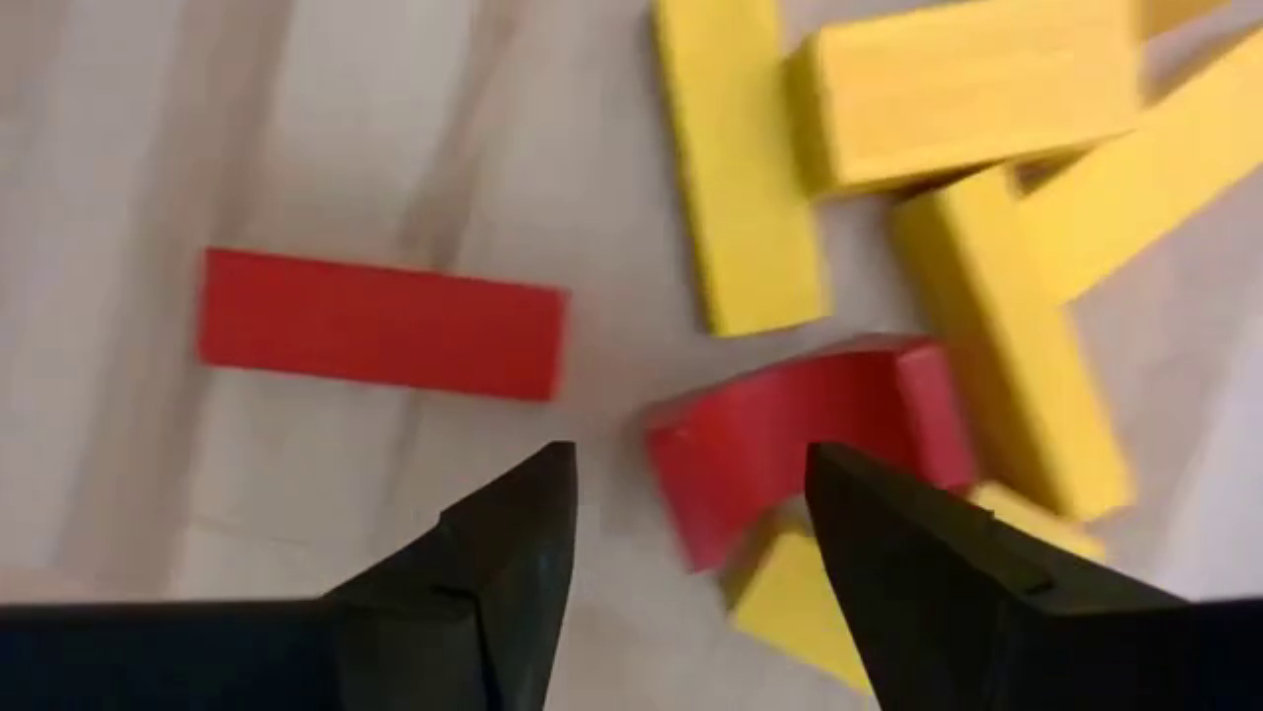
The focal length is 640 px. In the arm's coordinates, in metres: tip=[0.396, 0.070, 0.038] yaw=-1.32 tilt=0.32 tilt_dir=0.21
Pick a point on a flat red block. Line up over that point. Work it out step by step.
Flat red block: pixel (375, 324)
Spot straight below the gripper: (686, 453)
Error right in the picture ≈ -0.064 m
Error up in the picture ≈ 0.025 m
Picture right, in the arm's axes = (cos(yaw), sin(yaw)) = (cos(-1.32), sin(-1.32)) = (0.248, -0.969)
Picture up, in the arm's axes = (-sin(yaw), cos(yaw)) = (0.969, 0.248)
Move = error right * picture right + error up * picture up = -0.064 * (0.248, -0.969) + 0.025 * (0.969, 0.248) = (0.008, 0.068) m
Goal = tip + move = (0.396, 0.070) + (0.008, 0.068) = (0.404, 0.138) m
Length of the move = sqrt(0.008^2 + 0.068^2) = 0.068 m
Already lined up (within 0.02 m)? 0.068 >= 0.02, so no
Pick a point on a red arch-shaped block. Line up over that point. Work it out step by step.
Red arch-shaped block: pixel (762, 435)
Spot straight below the gripper: (686, 453)
Error right in the picture ≈ 0.017 m
Error up in the picture ≈ 0.002 m
Picture right, in the arm's axes = (cos(yaw), sin(yaw)) = (cos(-1.32), sin(-1.32)) = (0.248, -0.969)
Picture up, in the arm's axes = (-sin(yaw), cos(yaw)) = (0.969, 0.248)
Move = error right * picture right + error up * picture up = 0.017 * (0.248, -0.969) + 0.002 * (0.969, 0.248) = (0.006, -0.016) m
Goal = tip + move = (0.396, 0.070) + (0.006, -0.016) = (0.402, 0.054) m
Length of the move = sqrt(0.006^2 + (-0.016)^2) = 0.017 m
Already lined up (within 0.02 m)? 0.017 < 0.02, so yes
